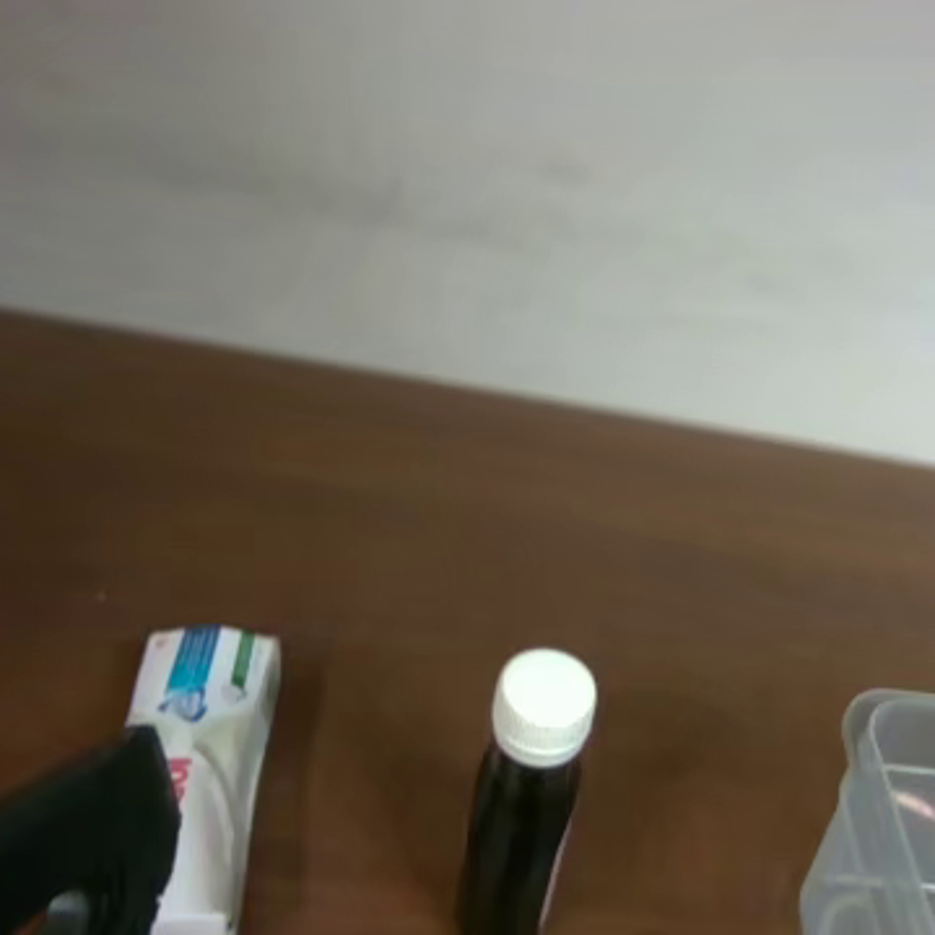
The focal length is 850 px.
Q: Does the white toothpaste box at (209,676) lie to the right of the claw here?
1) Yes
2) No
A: 2) No
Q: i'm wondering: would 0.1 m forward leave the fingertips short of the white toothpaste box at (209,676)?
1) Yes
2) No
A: 1) Yes
